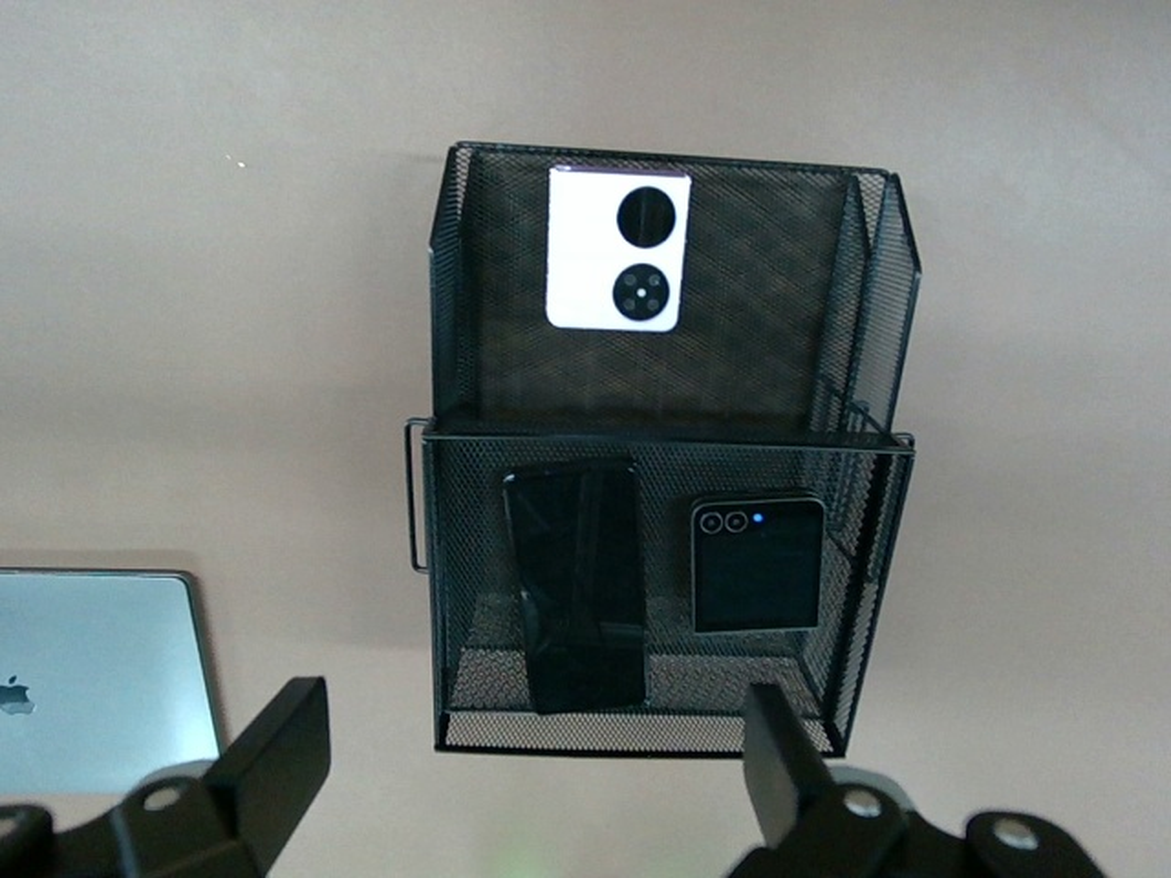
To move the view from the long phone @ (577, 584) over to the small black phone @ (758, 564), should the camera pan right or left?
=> Right.
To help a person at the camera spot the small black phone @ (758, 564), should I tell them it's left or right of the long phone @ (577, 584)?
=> Right.
